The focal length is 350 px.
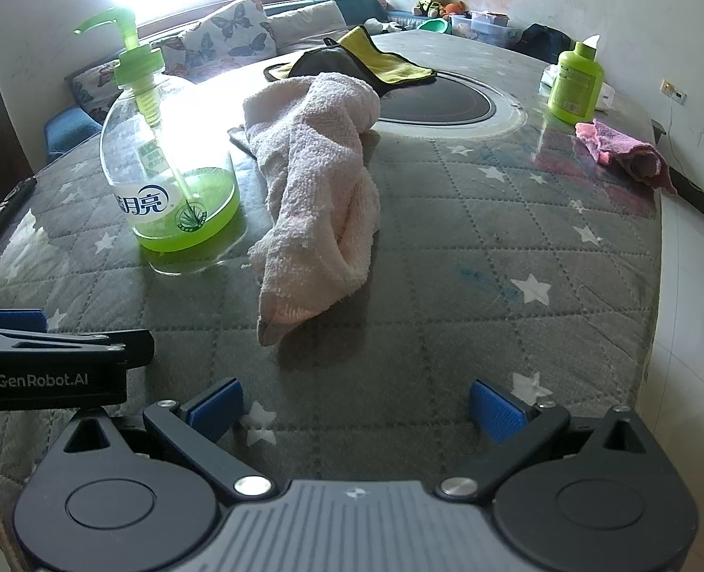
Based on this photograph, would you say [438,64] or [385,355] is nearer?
[385,355]

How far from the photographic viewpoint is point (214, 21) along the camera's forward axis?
56.12 inches

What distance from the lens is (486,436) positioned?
142mm

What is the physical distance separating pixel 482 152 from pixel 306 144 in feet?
0.656

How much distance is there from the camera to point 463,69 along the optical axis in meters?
0.530

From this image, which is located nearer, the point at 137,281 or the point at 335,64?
the point at 137,281

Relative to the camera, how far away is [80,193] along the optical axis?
11.38 inches

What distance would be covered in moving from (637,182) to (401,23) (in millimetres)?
2637

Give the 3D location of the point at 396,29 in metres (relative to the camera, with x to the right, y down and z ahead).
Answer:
(0.323, -1.913, 2.083)

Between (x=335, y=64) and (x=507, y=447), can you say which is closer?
(x=507, y=447)

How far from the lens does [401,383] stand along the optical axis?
0.161 metres

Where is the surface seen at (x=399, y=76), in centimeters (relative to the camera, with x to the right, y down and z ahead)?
(7.0, -31.9, 46.4)

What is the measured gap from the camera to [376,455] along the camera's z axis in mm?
139

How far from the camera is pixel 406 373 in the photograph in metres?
0.164

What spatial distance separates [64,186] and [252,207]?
0.290 metres

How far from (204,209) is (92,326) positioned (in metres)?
0.108

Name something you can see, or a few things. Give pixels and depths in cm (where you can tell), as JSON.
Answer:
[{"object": "pink rag", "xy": [625, 149], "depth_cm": 27.7}, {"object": "yellow-black cloth", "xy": [369, 61]}, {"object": "small green bottle", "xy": [575, 87], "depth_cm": 34.0}, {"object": "pale pink towel", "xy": [318, 179], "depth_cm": 16.1}]

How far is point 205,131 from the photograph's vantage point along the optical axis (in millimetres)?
194
